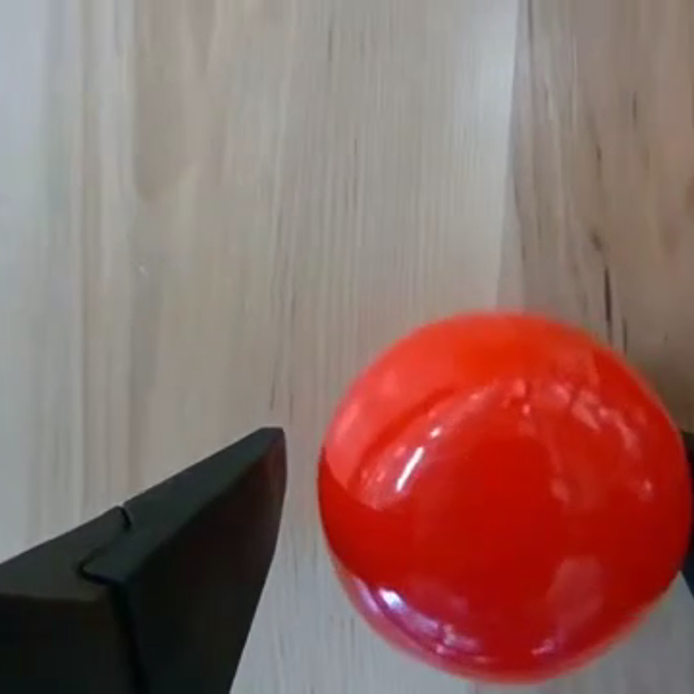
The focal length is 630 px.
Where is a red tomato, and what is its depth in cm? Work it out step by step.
Location: (504, 494)
Opposite edges: (370, 366), (629, 625)
Size in pixels = √((629 - 370)² + (625 - 366)²) = 366 px
Physical size ≈ 5.1 cm
Distance from the camera = focal length · physical size / size in pixels = 630 · 5.1 / 366 = 8.8 cm
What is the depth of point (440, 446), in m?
0.081
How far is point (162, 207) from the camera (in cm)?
11.8
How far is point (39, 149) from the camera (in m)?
0.117
